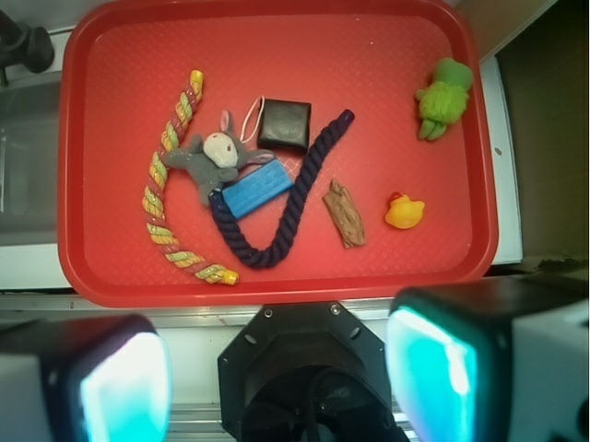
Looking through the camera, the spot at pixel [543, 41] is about 250 millimeters away.
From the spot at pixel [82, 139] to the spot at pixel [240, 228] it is 179 millimeters.
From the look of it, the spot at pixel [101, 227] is 284 millimeters from the camera.
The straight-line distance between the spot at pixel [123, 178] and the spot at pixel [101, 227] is 52 millimeters.
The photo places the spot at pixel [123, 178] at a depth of 287 millimeters.
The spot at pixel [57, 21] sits 289 millimeters from the camera.
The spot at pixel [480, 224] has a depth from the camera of 288 millimeters.
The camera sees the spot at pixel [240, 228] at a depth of 280 millimeters.
